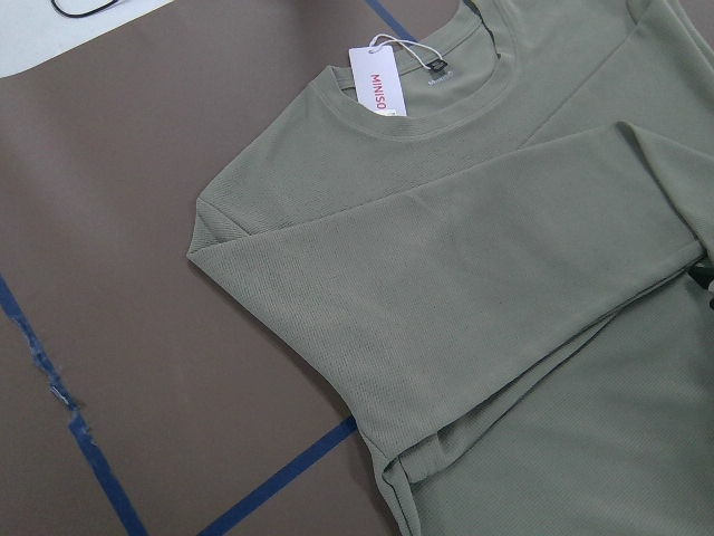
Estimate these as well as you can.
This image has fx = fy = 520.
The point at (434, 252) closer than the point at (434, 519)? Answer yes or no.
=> No
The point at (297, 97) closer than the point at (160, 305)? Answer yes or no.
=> No
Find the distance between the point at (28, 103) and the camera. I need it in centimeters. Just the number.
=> 43.1
